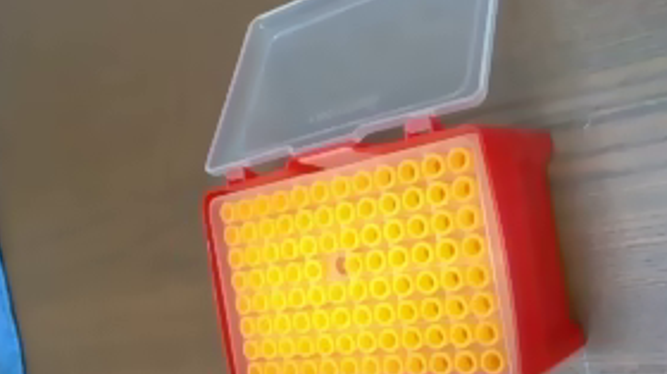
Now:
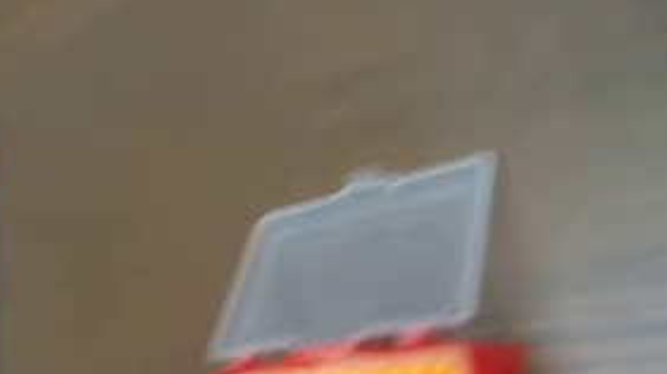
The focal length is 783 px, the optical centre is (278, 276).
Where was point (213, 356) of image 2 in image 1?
[210, 171]
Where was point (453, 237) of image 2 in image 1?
[465, 15]
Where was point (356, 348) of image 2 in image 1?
[358, 147]
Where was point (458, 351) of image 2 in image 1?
[469, 138]
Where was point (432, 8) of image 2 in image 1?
out of view
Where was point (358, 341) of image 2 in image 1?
[360, 139]
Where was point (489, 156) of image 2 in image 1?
out of view
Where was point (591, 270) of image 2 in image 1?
[625, 34]
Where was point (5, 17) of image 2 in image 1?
out of view
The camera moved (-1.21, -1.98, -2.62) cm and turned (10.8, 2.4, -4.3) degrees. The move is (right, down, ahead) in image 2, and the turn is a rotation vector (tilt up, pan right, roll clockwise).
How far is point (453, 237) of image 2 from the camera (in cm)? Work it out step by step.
Same point in image 1: (465, 15)
Lens distortion: small
With the camera's turn undone = (465, 15) rotated by (-10.8, -2.4, 4.3) degrees = (436, 185)
Shift in y = 185 − 237 = -52 px
Pixels from centre = 185 − 276 = -91 px
Depth = (focal length × move down − pixels from centre × move ahead) / shift = (783 × (-1.98) − (-91) × (-2.62)) / (-52) = (-1550.34 − 238.42) / (-52) = -1788.76 / (-52) = 34.4 cm
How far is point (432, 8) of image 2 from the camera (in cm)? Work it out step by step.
Same point in image 1: out of view, so can't triangulate
Depth by eye ≈ 35.5 cm
